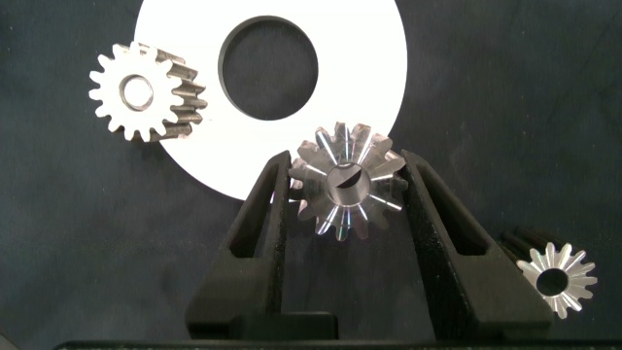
The silver gear @ (x=342, y=188) sits 4 inches from the camera.
The spot at (x=303, y=119) is at a depth of 6 inches.
Looking through the camera, the spot at (x=277, y=100) is about 7 inches away.
Between the spot at (x=170, y=199) and the spot at (x=386, y=182), the one more in the foreground is the spot at (x=386, y=182).
The depth at the spot at (x=312, y=284) is 7 inches.
The spot at (x=289, y=299) appears at a camera distance of 7 inches.
